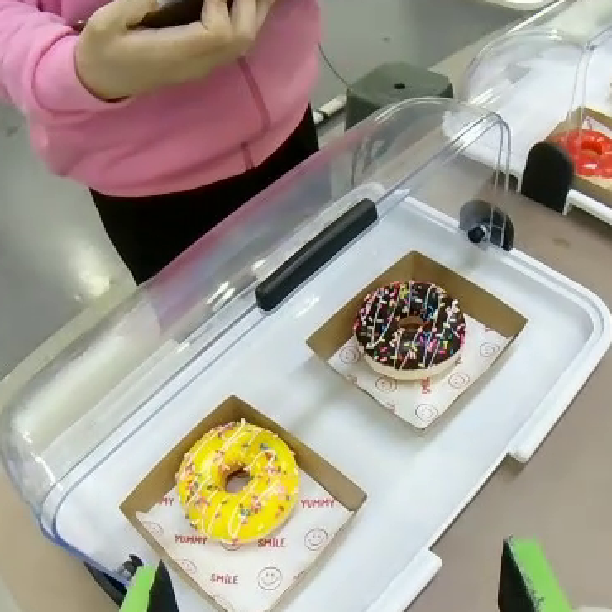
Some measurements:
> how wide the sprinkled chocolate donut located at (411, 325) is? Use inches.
3.6 inches
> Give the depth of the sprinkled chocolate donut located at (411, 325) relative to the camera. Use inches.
19.2 inches
